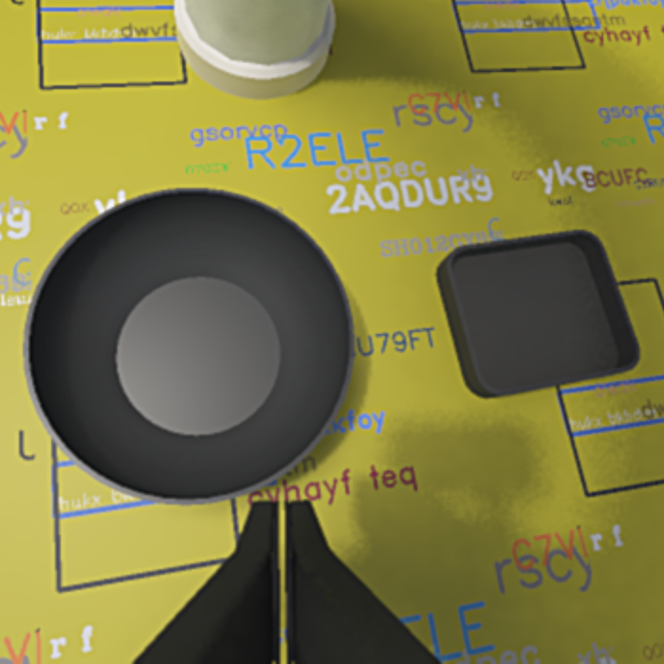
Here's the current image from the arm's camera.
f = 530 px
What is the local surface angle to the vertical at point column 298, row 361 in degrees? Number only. 51
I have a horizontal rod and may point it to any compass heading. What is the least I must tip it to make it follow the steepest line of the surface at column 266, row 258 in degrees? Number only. 48
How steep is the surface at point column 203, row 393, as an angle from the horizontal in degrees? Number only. 0
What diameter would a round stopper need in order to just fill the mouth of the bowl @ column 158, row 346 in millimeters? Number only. 128
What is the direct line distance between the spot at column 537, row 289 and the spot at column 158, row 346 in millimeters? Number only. 203
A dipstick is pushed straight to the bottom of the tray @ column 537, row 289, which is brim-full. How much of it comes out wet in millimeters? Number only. 13
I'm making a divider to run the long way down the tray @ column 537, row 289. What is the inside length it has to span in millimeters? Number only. 87
